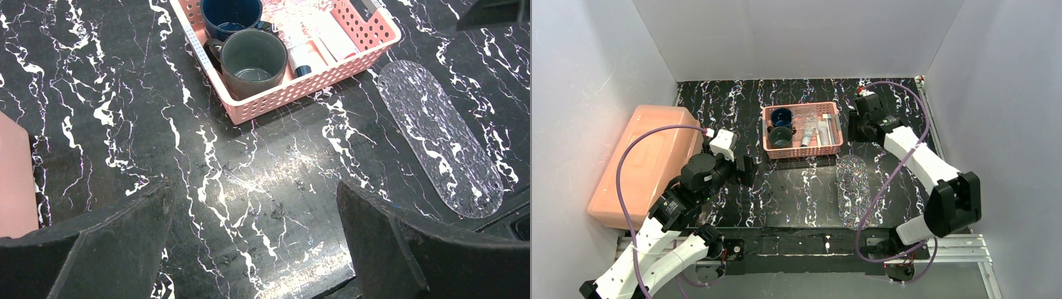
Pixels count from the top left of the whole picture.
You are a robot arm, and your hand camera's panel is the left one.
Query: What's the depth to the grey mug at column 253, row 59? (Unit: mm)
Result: ~411 millimeters.
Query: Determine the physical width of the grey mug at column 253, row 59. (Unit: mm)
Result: ~94 millimeters.
